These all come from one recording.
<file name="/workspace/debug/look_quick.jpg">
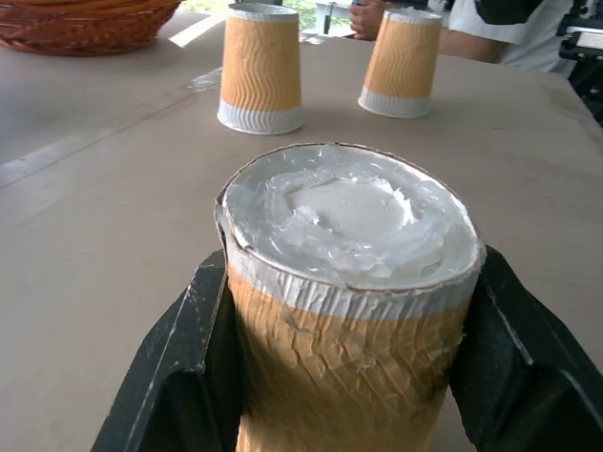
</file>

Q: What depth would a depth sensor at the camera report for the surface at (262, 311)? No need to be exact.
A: Roughly 6 centimetres.
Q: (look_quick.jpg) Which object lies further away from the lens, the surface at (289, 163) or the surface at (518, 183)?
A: The surface at (518, 183).
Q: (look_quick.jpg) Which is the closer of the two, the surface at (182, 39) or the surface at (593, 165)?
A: The surface at (593, 165).
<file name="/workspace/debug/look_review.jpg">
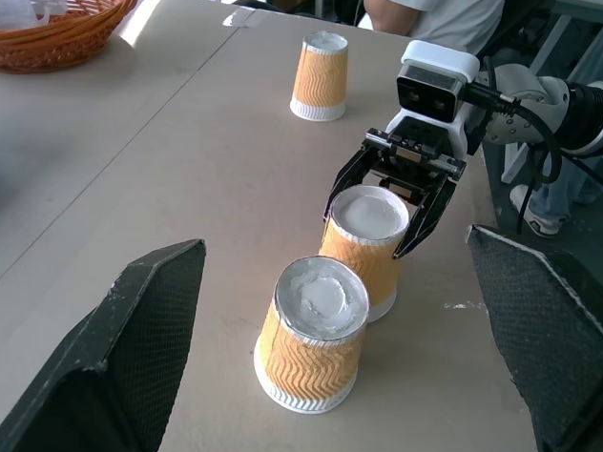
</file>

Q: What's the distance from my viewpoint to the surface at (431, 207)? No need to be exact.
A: Roughly 25 centimetres.
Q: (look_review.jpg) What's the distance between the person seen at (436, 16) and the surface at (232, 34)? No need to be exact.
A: Roughly 50 centimetres.
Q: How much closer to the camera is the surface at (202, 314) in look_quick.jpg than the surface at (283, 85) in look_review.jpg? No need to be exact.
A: 43 centimetres.
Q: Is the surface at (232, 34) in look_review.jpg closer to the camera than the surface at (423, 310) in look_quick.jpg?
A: No.
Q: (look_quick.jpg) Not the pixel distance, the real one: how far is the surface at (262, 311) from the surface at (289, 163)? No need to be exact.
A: Roughly 4 centimetres.
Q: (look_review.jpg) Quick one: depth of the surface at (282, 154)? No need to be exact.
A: Roughly 40 centimetres.
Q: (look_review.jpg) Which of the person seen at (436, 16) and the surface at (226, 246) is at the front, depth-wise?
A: The surface at (226, 246).
